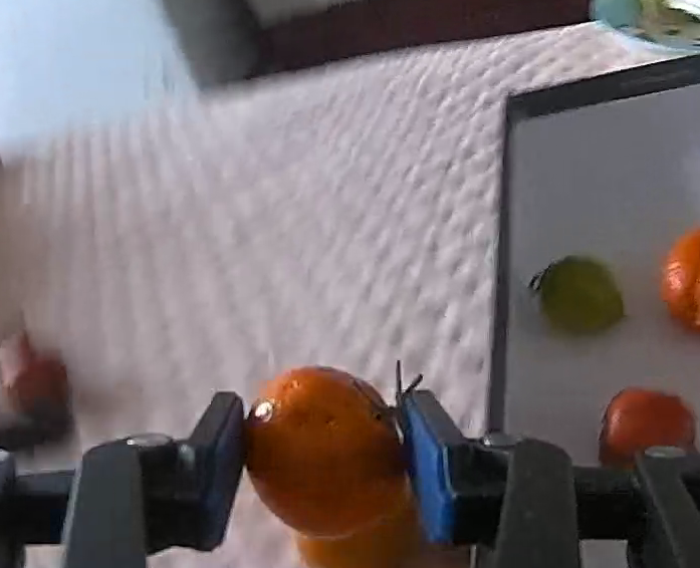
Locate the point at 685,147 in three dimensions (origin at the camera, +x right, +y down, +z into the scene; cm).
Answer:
(16.7, -6.5, 33.9)

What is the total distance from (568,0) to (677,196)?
151.7 cm

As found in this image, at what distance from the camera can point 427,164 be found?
424mm

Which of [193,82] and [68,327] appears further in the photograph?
[193,82]

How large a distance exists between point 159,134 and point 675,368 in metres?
0.496

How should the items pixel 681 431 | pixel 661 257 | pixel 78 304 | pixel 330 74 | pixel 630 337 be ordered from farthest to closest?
pixel 330 74 → pixel 78 304 → pixel 661 257 → pixel 630 337 → pixel 681 431

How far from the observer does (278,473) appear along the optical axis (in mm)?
127

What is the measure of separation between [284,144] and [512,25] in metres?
1.399

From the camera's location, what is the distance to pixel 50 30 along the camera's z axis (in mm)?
1874

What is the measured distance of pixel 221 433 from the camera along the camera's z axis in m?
0.115

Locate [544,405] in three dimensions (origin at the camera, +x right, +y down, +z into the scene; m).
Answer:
(0.068, 0.043, 0.253)

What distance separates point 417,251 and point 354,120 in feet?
0.589

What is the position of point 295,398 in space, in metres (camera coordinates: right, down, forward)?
(-0.009, 0.020, 0.130)

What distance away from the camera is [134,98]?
196.1 cm

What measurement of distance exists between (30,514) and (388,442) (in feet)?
0.208

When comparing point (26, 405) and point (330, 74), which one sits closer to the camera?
point (26, 405)

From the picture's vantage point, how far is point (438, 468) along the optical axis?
0.333ft

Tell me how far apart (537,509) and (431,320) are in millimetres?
235

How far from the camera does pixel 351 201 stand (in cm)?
41.9

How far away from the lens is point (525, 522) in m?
0.076

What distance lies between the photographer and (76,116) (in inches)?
80.99

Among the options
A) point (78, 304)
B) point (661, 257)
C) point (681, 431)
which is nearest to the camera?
point (681, 431)

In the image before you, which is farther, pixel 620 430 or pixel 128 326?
pixel 128 326
